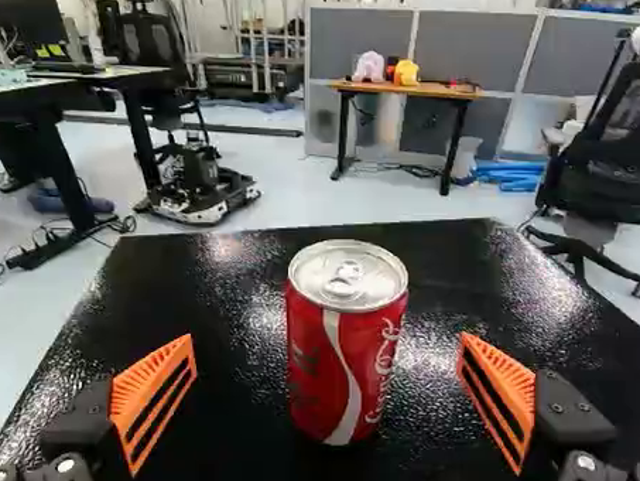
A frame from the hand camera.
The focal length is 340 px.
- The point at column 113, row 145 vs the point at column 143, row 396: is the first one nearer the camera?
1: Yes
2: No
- 2
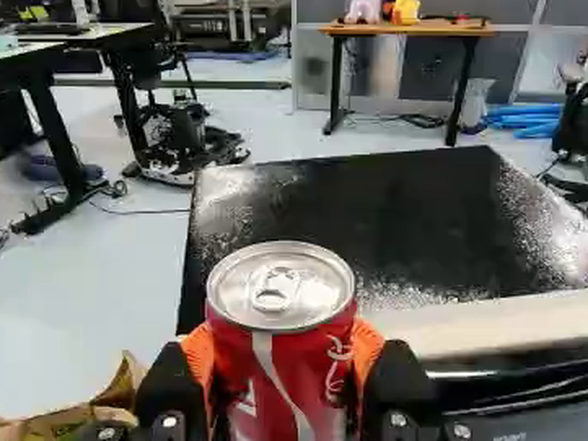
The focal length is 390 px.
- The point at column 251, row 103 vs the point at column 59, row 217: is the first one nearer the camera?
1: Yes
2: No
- 2
